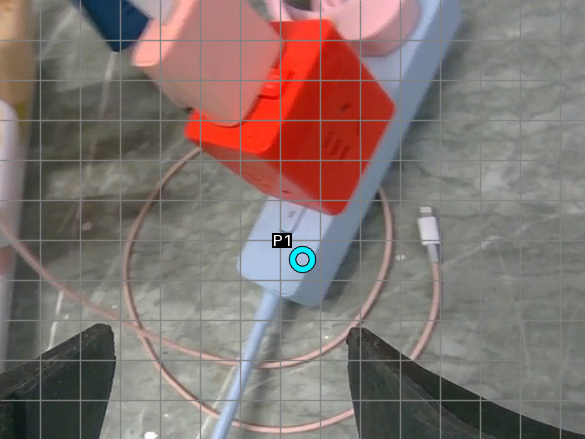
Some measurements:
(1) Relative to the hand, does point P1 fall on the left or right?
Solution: Right.
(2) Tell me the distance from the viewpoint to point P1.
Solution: Around 23.8 centimetres.
